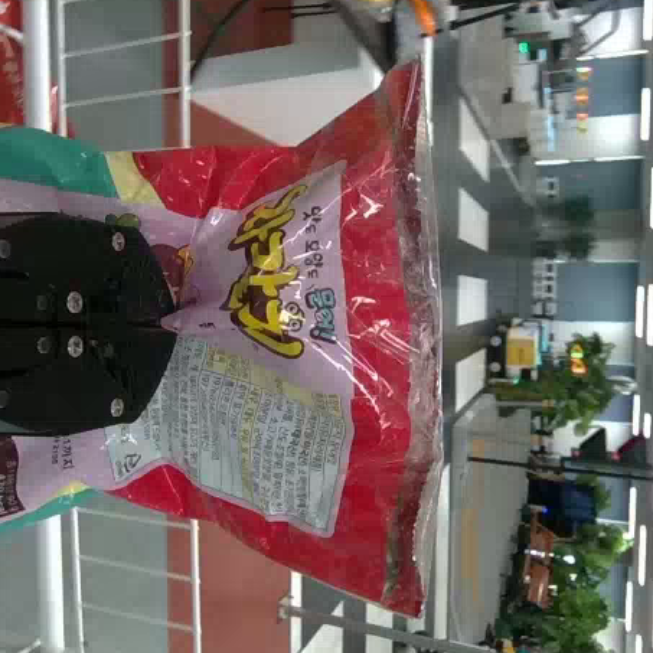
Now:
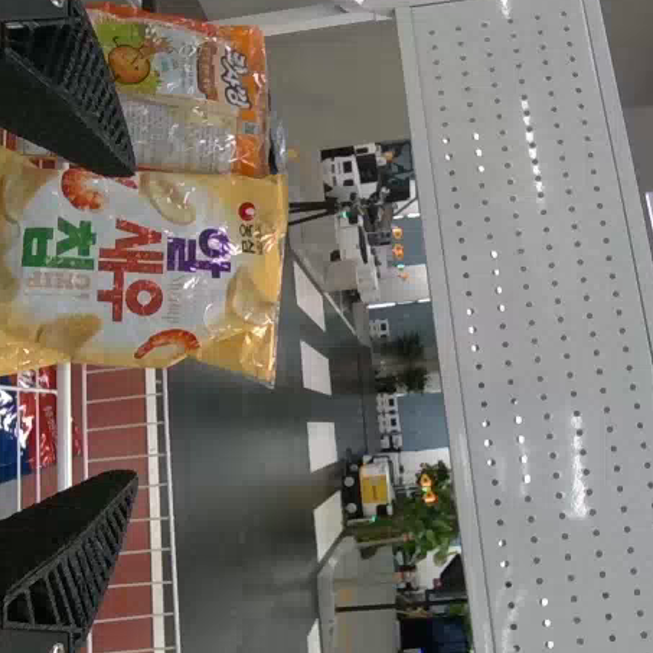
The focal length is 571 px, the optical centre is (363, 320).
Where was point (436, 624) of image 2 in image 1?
[565, 489]
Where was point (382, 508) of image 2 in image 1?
[527, 371]
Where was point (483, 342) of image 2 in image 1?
out of view
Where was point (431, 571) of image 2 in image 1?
[569, 440]
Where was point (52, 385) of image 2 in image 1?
[15, 24]
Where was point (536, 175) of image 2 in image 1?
out of view
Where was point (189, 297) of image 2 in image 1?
out of view
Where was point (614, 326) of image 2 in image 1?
out of view
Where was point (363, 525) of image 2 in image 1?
[505, 385]
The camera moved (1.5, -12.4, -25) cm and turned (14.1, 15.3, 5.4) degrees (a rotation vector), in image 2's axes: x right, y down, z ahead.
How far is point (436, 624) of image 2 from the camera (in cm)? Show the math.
In image 1: (565, 489)
Lens distortion: small
Without the rotation = (565, 489) rotated by (-14.1, -15.3, -5.4) degrees = (438, 627)
Disparity in y = 627 - 624 = 3 px, too small to triangulate
Depth by eye ≈ 724.8 cm
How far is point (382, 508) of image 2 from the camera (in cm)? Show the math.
In image 1: (527, 371)
Lens distortion: small
Without the rotation = (527, 371) rotated by (-14.1, -15.3, -5.4) degrees = (385, 505)
Disparity in x = 385 - 382 = 3 px, too small to triangulate
Depth by eye ≈ 662.1 cm
